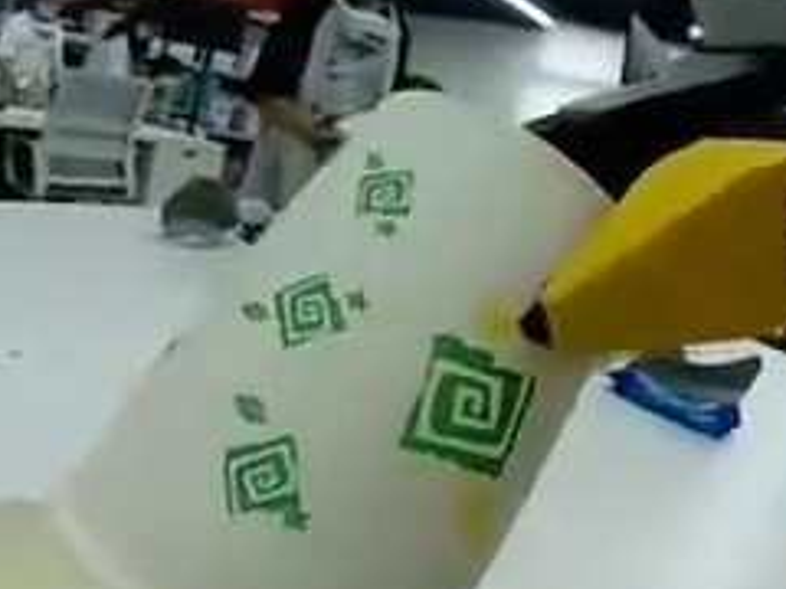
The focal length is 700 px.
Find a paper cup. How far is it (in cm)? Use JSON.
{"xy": [302, 492], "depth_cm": 8.3}
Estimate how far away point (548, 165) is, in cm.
9.0
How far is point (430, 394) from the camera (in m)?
0.086
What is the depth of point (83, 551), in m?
0.083
